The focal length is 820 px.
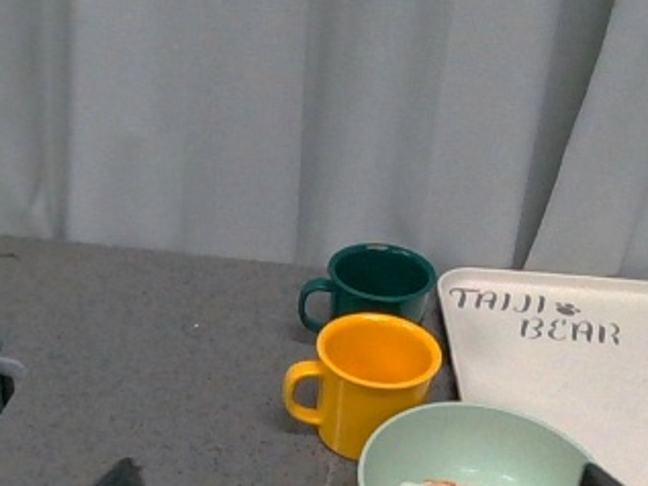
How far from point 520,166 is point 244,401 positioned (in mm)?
294

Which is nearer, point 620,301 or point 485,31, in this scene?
point 485,31

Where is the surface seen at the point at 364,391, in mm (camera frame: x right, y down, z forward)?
(23, 86, 469)

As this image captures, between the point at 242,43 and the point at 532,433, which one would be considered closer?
the point at 532,433

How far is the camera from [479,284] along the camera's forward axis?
2.329ft

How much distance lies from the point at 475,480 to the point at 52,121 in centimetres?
46.0

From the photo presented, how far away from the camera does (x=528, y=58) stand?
629 mm

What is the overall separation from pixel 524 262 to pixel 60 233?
0.42 metres

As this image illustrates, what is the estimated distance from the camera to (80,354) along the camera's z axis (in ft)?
1.91

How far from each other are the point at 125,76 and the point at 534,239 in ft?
1.19

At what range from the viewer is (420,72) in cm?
65.1

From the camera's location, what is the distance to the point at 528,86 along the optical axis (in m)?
0.64

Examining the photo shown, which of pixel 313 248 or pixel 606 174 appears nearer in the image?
pixel 606 174

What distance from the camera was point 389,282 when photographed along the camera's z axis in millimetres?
611

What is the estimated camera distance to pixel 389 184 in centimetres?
69.6

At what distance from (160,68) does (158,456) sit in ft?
1.03

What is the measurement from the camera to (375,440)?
444mm

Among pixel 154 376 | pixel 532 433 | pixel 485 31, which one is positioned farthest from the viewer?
pixel 485 31

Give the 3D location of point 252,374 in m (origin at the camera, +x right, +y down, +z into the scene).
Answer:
(-0.051, 0.095, 0.577)

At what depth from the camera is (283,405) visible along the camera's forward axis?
548mm

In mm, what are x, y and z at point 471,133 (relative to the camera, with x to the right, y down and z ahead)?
(114, -84, 660)

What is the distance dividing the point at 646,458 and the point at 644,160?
242 mm

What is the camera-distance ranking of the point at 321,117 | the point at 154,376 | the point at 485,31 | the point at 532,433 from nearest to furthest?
the point at 532,433 < the point at 154,376 < the point at 485,31 < the point at 321,117
